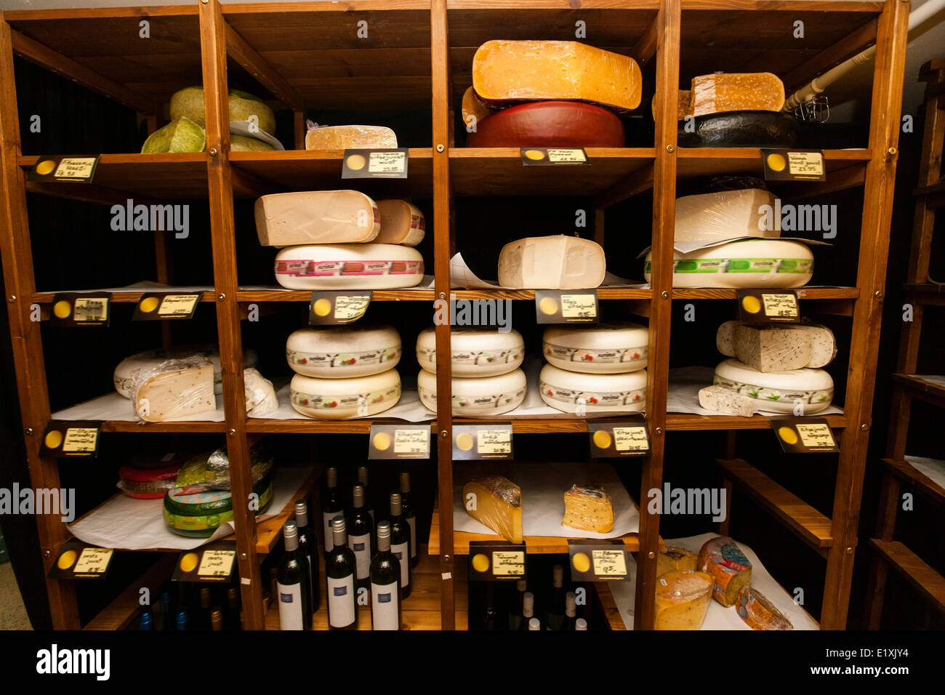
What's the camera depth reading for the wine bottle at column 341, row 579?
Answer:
1.42 m
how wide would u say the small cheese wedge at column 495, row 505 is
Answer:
0.13 m
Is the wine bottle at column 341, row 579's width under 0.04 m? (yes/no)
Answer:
no
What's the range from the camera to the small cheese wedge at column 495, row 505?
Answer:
1.41 m
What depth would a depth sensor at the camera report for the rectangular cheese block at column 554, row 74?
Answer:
1.27 m
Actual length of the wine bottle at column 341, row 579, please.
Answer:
0.29 m
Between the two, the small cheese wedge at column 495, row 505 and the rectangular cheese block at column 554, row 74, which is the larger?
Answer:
the rectangular cheese block
